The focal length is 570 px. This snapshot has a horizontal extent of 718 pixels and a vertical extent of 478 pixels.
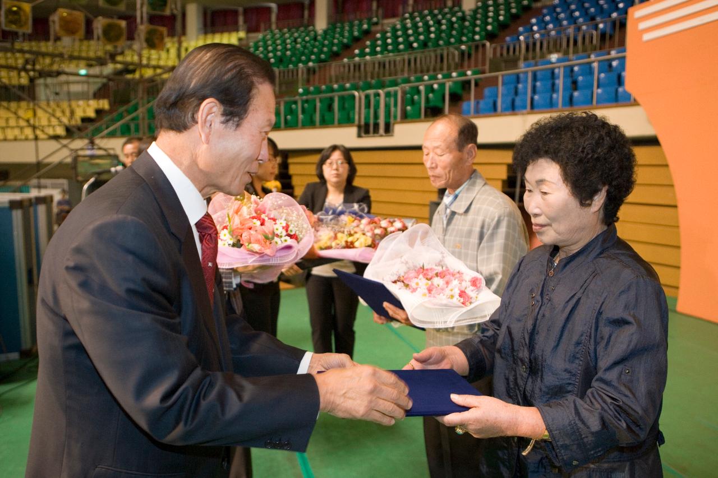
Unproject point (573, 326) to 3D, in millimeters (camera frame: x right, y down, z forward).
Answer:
(522, 213, 1397)

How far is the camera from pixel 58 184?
15.9 m

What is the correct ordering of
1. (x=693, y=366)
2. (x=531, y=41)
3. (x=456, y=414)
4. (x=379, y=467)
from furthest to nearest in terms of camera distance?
(x=531, y=41)
(x=693, y=366)
(x=379, y=467)
(x=456, y=414)

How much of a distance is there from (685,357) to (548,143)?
393 centimetres

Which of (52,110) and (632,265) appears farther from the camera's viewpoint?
(52,110)

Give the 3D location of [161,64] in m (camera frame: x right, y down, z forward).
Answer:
(-6.93, -6.13, 20.20)

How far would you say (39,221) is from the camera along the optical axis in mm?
4797

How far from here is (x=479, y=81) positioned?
11477 mm

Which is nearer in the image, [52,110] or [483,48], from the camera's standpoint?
[483,48]

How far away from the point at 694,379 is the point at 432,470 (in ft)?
9.04

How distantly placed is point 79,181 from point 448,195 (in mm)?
6020

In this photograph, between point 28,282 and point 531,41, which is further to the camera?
point 531,41

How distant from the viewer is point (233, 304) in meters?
2.90

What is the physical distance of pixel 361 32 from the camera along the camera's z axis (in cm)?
1703

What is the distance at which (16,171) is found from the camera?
1642 cm

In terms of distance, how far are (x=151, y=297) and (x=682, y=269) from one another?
5530 mm

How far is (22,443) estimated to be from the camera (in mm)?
3193

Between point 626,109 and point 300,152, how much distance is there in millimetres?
7734

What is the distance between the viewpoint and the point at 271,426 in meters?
1.12

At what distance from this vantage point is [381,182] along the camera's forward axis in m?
11.4

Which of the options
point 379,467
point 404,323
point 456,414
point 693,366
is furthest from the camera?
point 693,366

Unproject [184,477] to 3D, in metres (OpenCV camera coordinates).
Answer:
(-0.37, 0.50, 1.21)

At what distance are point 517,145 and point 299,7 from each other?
2005 centimetres
